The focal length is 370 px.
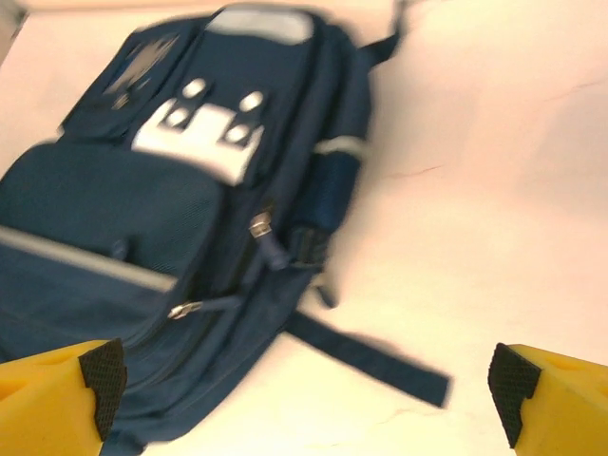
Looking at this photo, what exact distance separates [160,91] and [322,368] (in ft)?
0.975

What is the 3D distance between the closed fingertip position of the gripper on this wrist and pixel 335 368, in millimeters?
246

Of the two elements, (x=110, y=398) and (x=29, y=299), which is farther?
(x=29, y=299)

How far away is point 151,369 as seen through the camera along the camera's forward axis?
0.268m

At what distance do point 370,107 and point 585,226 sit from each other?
0.674 ft

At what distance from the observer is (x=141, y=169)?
0.311m

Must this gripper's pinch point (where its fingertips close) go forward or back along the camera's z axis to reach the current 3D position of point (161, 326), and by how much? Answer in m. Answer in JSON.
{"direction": "forward", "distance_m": 0.164}

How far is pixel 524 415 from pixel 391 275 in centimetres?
25.8

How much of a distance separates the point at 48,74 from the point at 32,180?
1.096 feet

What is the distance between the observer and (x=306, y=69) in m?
0.331

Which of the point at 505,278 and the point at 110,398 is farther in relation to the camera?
the point at 505,278

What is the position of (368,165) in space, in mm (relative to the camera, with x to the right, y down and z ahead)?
(67, -63, 378)

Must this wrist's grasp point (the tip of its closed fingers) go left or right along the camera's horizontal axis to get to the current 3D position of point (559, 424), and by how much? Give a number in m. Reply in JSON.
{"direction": "right", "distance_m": 0.048}

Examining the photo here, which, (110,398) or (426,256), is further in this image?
(426,256)

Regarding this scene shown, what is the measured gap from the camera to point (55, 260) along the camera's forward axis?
0.946 ft

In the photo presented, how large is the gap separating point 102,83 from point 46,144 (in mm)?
98

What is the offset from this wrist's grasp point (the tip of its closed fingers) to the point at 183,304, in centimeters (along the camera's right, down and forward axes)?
(-8.4, 2.0, 16.6)

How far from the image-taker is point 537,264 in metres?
0.308

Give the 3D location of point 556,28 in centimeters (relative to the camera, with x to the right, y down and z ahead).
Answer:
(25.6, -20.1, 37.3)

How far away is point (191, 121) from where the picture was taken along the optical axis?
12.96 inches

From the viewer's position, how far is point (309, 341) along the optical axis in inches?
13.12

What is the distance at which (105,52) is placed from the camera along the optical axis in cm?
55.1

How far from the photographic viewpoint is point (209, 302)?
0.873 feet

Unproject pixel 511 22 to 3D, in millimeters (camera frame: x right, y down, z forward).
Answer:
(220, -216, 389)

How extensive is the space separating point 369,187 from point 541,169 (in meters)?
0.154
